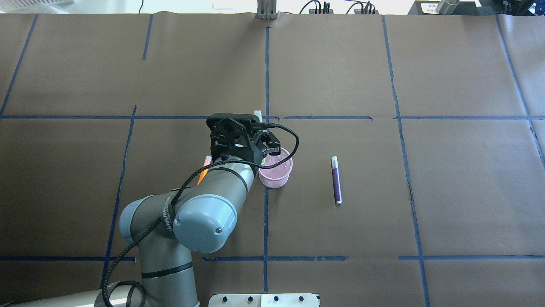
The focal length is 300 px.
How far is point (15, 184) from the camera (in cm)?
81.9
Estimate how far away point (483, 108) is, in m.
0.910
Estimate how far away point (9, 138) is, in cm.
86.1
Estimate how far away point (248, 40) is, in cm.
99.8
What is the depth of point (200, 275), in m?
0.740
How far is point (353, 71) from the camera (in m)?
0.959
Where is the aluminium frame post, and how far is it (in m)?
(266, 10), 0.992 m
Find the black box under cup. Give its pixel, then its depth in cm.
(464, 7), 110.5 cm
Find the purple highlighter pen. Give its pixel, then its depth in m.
(334, 160), 0.851 m
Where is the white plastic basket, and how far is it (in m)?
(9, 6), 1.142 m
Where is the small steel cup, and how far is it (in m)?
(445, 7), 1.075 m
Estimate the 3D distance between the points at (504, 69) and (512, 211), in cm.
47.2
